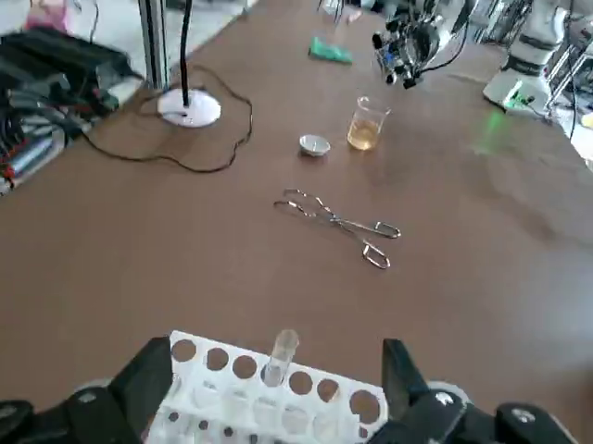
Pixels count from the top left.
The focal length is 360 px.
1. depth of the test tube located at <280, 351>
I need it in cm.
About 30.8cm
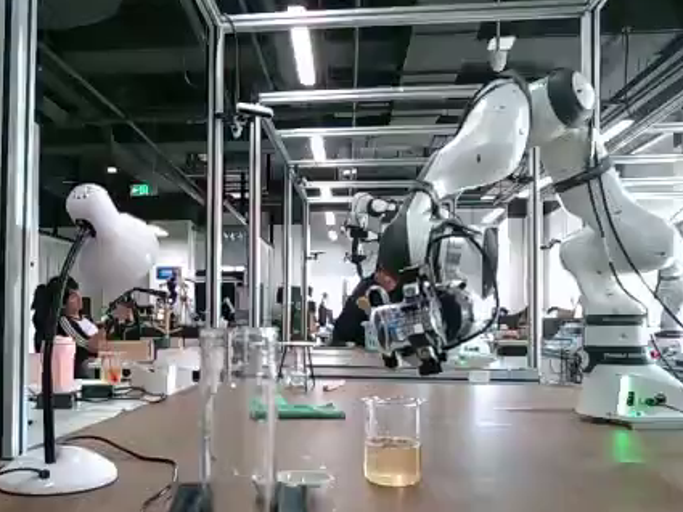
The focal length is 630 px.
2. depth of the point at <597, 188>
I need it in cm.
About 120.2cm
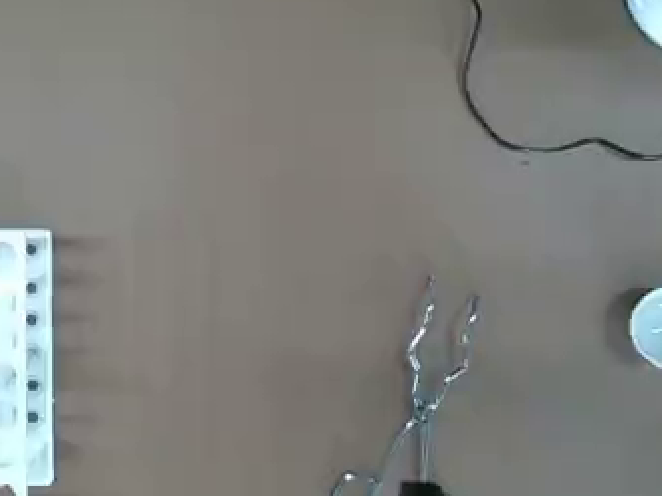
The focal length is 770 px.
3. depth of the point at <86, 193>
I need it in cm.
About 63.3cm
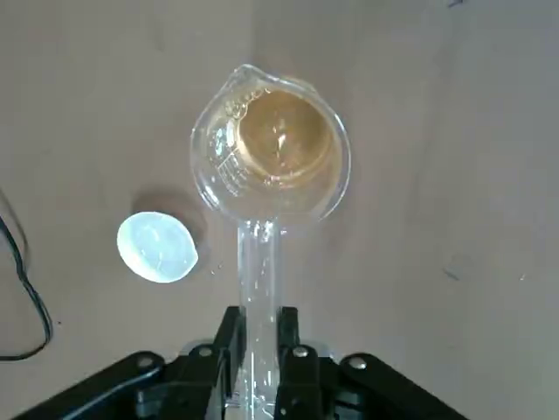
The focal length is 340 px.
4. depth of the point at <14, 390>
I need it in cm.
About 41.9cm
